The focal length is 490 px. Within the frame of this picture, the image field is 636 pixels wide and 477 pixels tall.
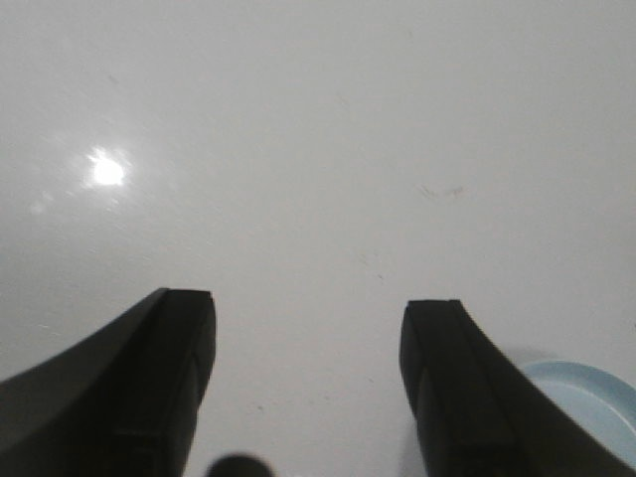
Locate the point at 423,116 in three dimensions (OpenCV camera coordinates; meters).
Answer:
(0.087, -0.082, 0.403)

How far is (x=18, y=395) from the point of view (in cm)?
7.2

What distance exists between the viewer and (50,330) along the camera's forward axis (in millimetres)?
313

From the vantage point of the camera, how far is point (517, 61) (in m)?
0.436

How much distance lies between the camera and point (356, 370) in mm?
333

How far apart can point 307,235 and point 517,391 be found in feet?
0.916

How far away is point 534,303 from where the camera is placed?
0.368 metres

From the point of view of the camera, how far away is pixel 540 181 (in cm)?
40.2

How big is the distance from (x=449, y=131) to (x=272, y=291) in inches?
7.72

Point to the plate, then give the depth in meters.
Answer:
(596, 393), 0.351 meters

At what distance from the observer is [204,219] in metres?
0.349

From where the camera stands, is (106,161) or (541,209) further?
(541,209)

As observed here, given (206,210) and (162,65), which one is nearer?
(206,210)

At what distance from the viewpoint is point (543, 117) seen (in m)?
0.422

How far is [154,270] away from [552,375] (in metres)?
0.289

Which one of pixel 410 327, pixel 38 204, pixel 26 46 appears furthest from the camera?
pixel 26 46

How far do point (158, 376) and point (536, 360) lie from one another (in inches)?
13.20

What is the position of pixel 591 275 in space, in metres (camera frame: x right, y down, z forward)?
(0.212, 0.046, 0.382)
